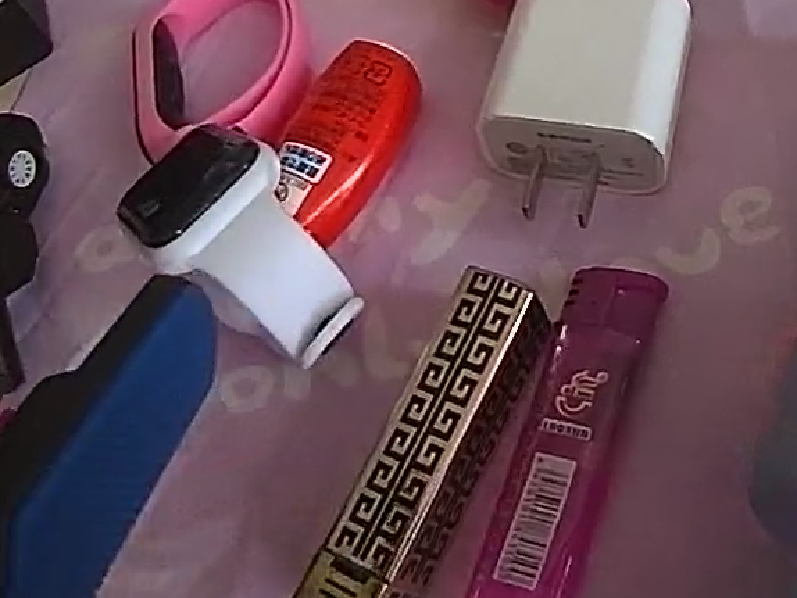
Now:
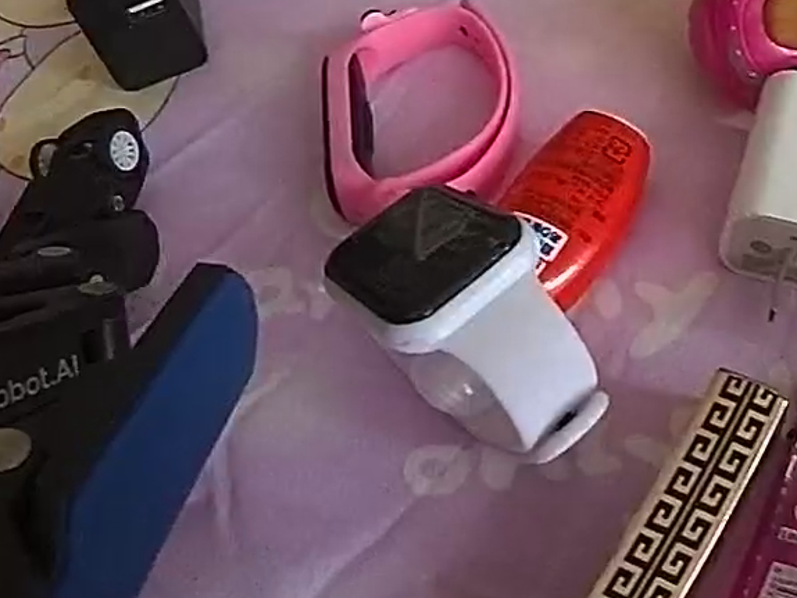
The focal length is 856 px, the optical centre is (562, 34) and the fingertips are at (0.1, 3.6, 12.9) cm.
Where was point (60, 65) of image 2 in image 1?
out of view
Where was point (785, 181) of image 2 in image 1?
[523, 80]
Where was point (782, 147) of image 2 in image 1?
[523, 49]
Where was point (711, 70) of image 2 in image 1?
out of view
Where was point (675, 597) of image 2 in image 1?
[430, 487]
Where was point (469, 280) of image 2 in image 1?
[210, 203]
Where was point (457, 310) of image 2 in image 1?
[201, 231]
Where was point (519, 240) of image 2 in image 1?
[255, 163]
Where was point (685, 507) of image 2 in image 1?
[436, 400]
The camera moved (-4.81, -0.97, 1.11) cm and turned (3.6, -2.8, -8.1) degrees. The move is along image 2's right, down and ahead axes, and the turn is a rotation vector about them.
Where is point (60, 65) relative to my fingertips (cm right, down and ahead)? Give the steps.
Match in image 1: out of view, so can't triangulate
Estimated depth ≈ 24.2 cm
Right of the camera ≈ -16.2 cm
Down from the camera ≈ 1.0 cm
Offset = (right, down, depth) - fingertips = (-16.2, 1.0, 24.2) - (0.1, 3.6, 12.9) = (-16.3, -2.6, 11.3) cm
Is that point where the fingertips would close? no
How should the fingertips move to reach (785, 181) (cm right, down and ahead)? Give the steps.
Match in image 1: (523, 80)
Lens distortion: small
Without the rotation = (523, 80) rotated by (-3.6, 2.8, 8.1) degrees = (555, 131)
Shift in x = 555 - 785 = -230 px
Pixels from centre = 555 - 562 = -7 px
Depth = (focal length * move right - pixels from centre * move ahead) / shift = (856 * (-4.81) - (-7) * 1.11) / (-230) = (-4117.36 - (-7.77)) / (-230) = -4109.59 / (-230) = 17.9 cm
Right of the camera ≈ 4.8 cm
Down from the camera ≈ 3.2 cm
Offset = (right, down, depth) - fingertips = (4.8, 3.2, 17.9) - (0.1, 3.6, 12.9) = (4.7, -0.4, 5.0) cm
Is that point where the fingertips would close? no
